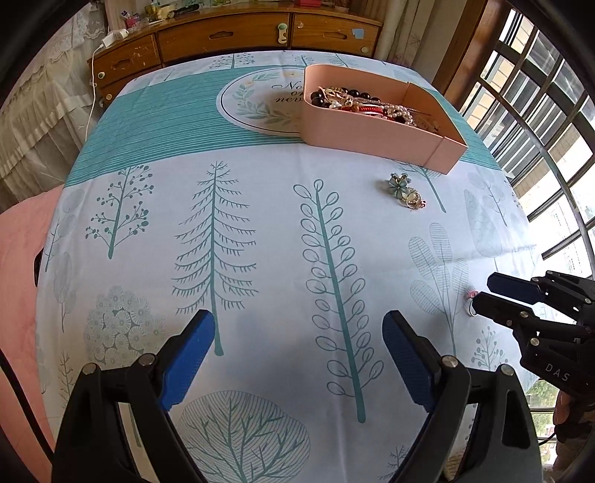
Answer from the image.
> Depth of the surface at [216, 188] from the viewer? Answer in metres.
0.181 m.
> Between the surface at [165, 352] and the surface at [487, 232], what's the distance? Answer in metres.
0.298 m.
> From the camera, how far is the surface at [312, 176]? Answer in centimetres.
19.2 cm.
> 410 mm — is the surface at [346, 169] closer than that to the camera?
Yes.
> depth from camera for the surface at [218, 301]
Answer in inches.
5.7 in.
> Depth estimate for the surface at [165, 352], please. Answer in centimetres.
7.4 cm.
